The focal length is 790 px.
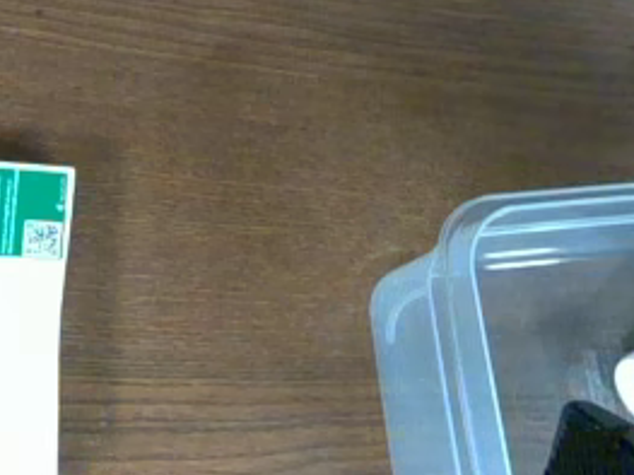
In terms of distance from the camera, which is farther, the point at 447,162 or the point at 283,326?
the point at 447,162

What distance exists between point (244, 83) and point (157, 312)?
107mm

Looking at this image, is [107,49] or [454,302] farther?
[107,49]

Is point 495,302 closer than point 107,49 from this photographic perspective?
No

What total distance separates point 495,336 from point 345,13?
6.16 inches

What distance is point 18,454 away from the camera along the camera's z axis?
0.849 feet

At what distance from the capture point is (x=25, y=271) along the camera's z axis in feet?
0.877

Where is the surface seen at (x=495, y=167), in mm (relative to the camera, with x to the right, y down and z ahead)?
(78, -32, 368)

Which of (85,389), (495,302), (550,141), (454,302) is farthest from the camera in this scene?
(550,141)

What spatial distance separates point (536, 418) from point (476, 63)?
0.518 feet

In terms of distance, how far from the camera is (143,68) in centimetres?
32.9

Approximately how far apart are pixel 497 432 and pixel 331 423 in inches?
3.93

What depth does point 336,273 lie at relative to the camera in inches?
13.20

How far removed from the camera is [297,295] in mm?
328

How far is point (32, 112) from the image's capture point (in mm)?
310

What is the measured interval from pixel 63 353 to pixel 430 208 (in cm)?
16.7

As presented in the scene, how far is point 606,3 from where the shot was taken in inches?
16.00

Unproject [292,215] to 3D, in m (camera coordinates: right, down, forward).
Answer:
(-0.011, -0.009, 0.335)

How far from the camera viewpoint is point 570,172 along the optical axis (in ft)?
1.241

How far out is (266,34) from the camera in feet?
1.145

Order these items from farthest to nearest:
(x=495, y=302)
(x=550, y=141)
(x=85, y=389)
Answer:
(x=550, y=141) > (x=495, y=302) > (x=85, y=389)

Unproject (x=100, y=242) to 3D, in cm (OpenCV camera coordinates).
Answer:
(-8.8, 0.2, 30.8)
